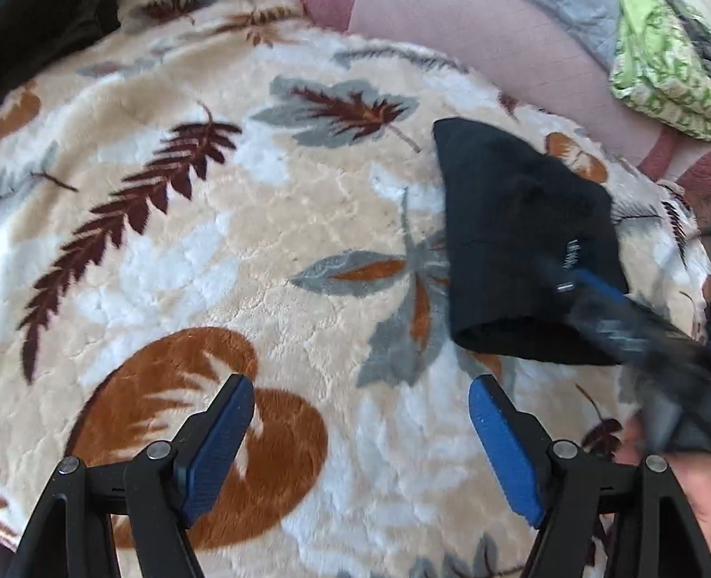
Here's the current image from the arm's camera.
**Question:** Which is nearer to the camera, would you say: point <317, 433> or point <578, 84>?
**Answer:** Point <317, 433>

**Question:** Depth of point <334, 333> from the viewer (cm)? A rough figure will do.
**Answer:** About 19 cm

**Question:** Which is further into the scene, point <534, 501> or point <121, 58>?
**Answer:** Point <121, 58>

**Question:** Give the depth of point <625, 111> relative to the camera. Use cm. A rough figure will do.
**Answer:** About 42 cm

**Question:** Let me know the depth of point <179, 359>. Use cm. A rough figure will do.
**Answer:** About 16 cm

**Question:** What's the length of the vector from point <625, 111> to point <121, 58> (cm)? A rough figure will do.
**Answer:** About 78 cm

